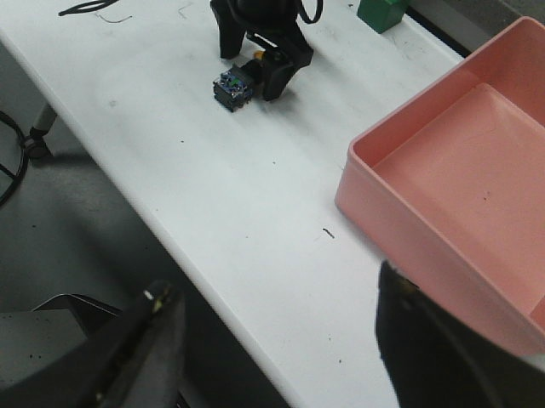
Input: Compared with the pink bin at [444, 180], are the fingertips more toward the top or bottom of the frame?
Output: bottom
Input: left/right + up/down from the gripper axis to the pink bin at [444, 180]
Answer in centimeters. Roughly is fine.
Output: right 19 centimeters; down 8 centimeters
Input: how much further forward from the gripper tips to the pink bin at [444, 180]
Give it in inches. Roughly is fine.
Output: around 14 inches
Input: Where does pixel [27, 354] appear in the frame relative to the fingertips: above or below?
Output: below
